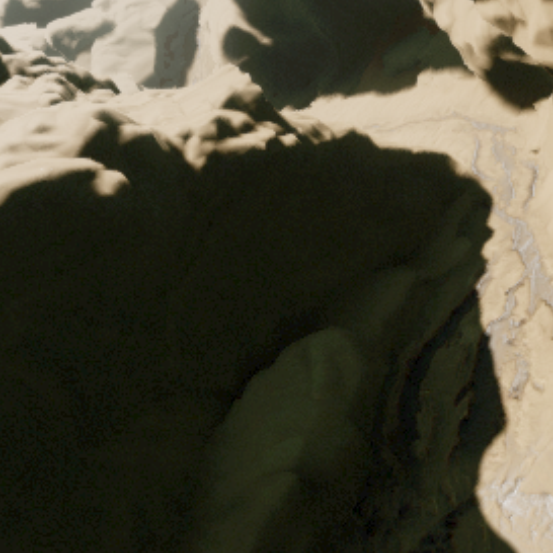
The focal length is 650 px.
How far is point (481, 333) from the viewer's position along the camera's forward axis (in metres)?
15.0

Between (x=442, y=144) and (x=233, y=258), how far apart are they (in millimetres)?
12017

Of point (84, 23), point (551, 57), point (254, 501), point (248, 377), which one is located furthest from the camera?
point (84, 23)

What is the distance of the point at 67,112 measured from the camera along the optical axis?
1304 cm

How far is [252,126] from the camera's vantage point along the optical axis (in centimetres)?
1627

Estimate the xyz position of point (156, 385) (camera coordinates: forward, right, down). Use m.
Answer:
(15.30, -2.80, 2.67)

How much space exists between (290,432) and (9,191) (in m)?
7.00

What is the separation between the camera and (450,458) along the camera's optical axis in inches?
503

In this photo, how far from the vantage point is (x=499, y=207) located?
63.5 feet

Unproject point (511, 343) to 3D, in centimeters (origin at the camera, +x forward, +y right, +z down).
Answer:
(1414, 527, 155)

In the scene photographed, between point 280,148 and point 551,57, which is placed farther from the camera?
point 280,148

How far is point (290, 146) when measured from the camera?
16.2 m

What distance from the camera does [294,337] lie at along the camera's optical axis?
17.8 meters

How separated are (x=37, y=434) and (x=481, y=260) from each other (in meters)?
11.8

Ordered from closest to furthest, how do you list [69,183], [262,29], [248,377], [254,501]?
[69,183]
[254,501]
[248,377]
[262,29]

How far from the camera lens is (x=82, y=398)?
1331 cm

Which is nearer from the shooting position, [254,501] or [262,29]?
[254,501]

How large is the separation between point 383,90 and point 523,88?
10.9m

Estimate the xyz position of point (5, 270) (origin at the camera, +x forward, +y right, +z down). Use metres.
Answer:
(11.60, -4.66, -0.01)

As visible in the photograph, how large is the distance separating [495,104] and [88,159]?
54.9 ft

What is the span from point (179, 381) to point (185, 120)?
20.2 ft

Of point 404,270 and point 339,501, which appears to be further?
point 404,270

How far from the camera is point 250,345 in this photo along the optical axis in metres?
17.3
